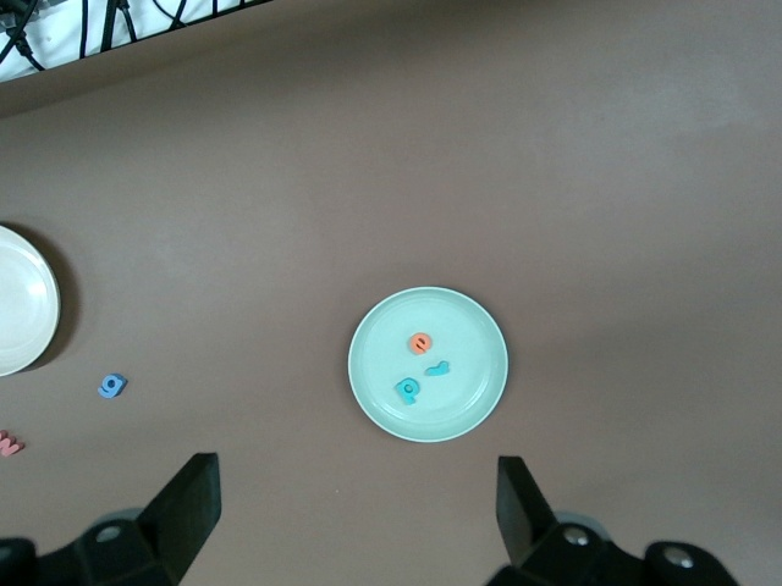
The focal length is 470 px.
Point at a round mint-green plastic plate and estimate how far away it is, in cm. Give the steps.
Position in the image: (455, 397)
Endpoints: (348, 364), (507, 364)
Size in the image = 507 - 348 = 159 px
Physical size ≈ 19.8 cm
Depth = focal length · physical size / size in the image = 470 · 19.8 / 159 = 58.5 cm
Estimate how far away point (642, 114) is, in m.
0.58
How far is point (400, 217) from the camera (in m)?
0.59
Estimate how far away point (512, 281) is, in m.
0.60
